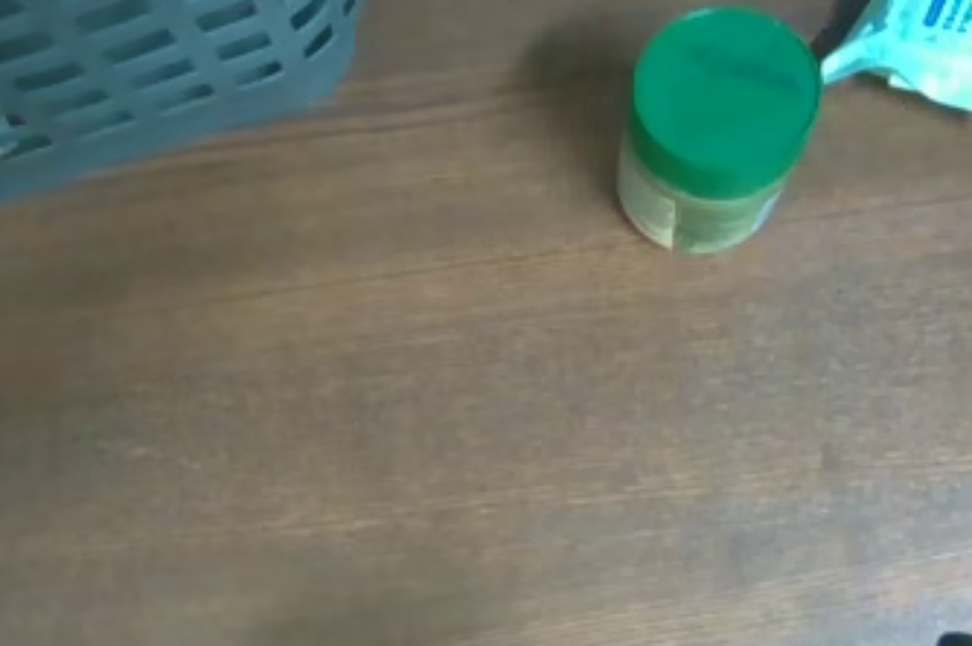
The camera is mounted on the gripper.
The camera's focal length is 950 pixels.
Operator: Moving sideways, through which edge could the green-lidded jar at pixel [729, 88] leave the frame only after the longer trip: right or left? Format: JSON
Robot: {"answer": "left"}
Operator: Compared with panning left, does panning the camera right carry more or less chance of the green-lidded jar at pixel [729, 88] blocking the middle of the view? Format: JSON
Robot: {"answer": "more"}
